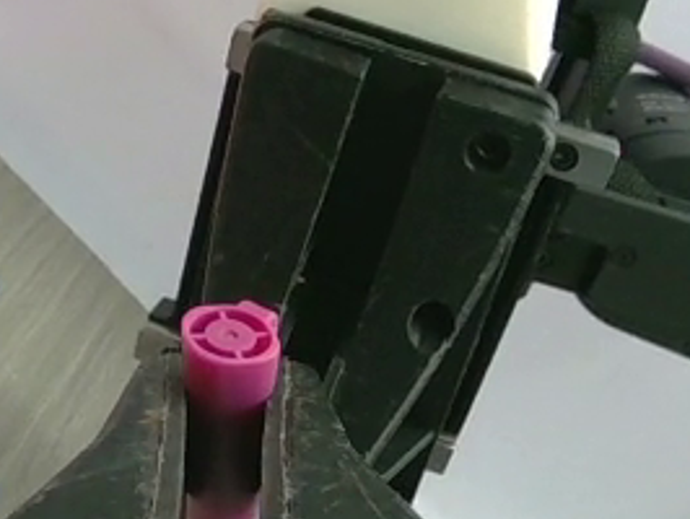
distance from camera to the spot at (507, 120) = 18.3 centimeters
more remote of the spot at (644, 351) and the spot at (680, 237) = The spot at (644, 351)
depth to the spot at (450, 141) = 18.5 centimeters
